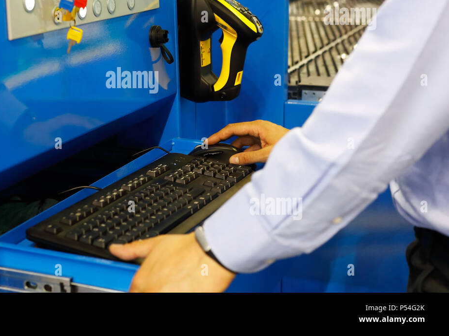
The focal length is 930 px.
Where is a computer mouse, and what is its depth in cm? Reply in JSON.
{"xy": [214, 150], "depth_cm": 161.0}
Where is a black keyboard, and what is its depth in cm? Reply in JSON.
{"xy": [144, 204], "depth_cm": 134.2}
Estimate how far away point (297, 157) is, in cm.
114.8
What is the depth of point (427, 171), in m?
1.235
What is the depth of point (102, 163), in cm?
170.4
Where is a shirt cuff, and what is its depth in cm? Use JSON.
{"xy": [244, 236], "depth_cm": 116.7}
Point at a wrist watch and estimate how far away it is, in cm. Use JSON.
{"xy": [207, 246], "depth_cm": 117.8}
